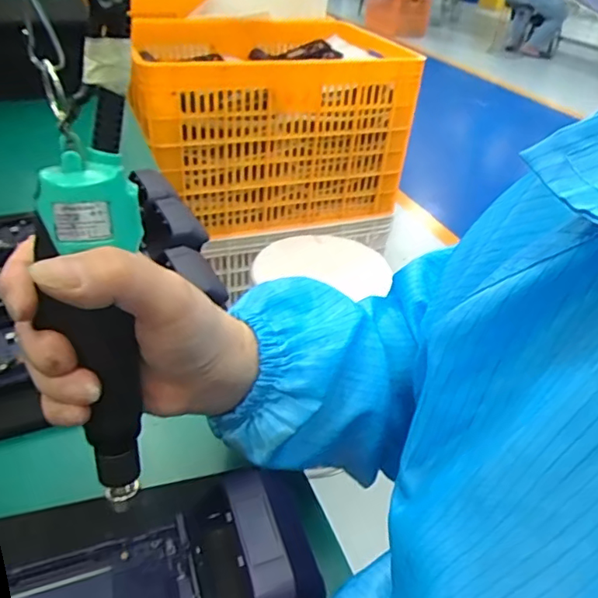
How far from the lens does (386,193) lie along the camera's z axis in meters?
1.391

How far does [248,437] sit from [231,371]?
0.161ft

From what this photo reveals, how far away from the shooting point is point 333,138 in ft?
4.092

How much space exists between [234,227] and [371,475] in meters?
0.998

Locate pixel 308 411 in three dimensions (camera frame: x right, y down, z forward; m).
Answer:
(0.005, 0.063, 0.300)

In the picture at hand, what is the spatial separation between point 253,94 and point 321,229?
0.379 metres

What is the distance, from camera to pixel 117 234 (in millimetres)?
238

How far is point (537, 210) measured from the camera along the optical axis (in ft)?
0.829

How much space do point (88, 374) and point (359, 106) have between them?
43.66 inches

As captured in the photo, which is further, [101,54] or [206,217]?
[206,217]

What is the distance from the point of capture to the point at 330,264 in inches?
50.94

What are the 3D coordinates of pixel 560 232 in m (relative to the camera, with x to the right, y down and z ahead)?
(0.095, -0.024, 0.194)

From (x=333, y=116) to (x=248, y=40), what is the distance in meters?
0.449

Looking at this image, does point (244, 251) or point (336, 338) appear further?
point (244, 251)

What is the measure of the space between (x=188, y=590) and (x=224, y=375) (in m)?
0.124

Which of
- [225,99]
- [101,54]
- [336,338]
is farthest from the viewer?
[225,99]

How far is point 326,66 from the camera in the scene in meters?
1.145

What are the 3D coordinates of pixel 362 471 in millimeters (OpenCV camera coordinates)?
(43, 117, 363)

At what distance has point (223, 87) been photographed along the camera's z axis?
1.106m

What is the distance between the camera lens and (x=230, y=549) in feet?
1.056

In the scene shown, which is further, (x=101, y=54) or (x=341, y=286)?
(x=341, y=286)

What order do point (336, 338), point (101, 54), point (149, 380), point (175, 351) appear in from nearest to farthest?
point (101, 54) → point (175, 351) → point (149, 380) → point (336, 338)

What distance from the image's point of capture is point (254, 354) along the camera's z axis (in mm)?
295
